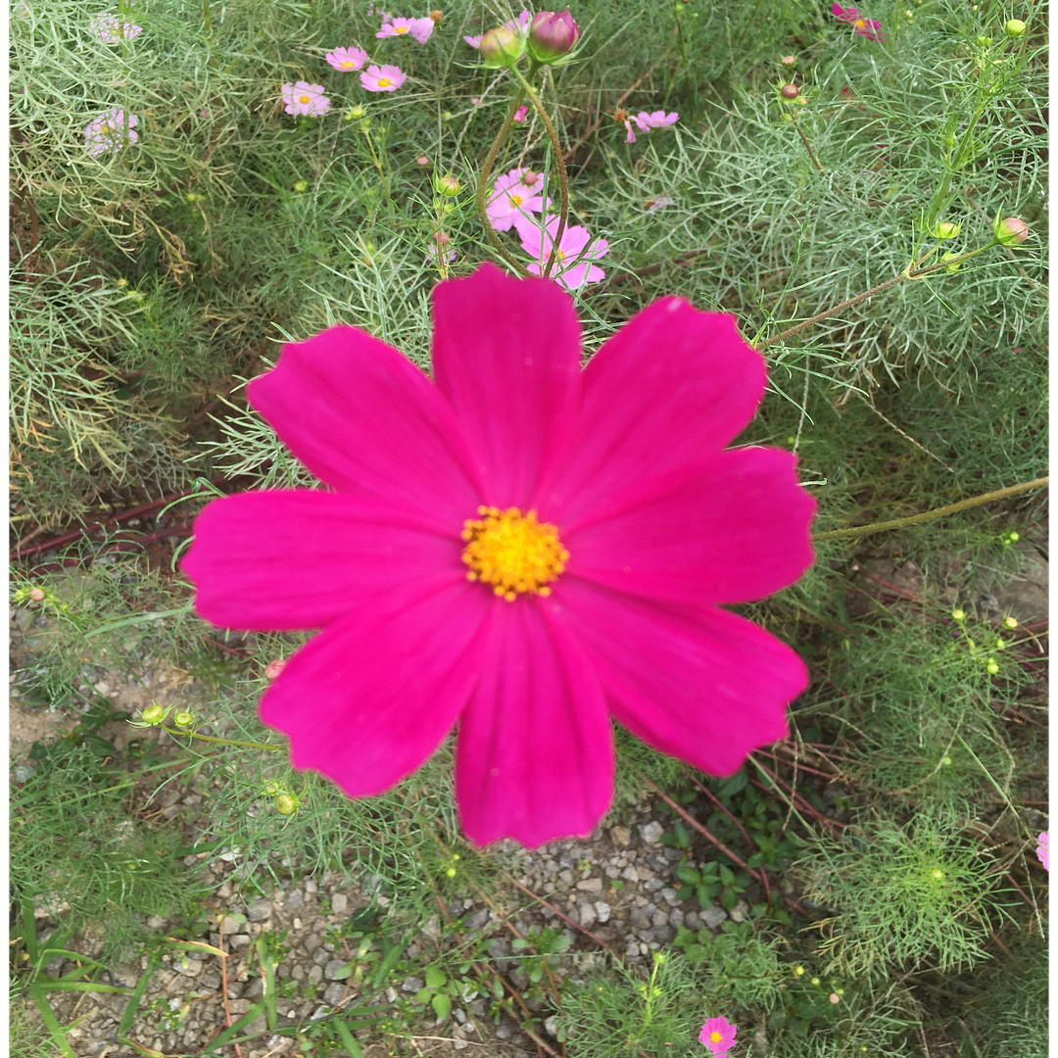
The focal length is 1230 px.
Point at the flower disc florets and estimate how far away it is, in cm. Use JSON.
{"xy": [512, 553], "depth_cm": 15.4}
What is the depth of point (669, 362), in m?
0.147
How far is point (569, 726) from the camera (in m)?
0.147
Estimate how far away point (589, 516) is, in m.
0.157
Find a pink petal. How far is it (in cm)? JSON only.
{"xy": [307, 557], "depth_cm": 14.1}
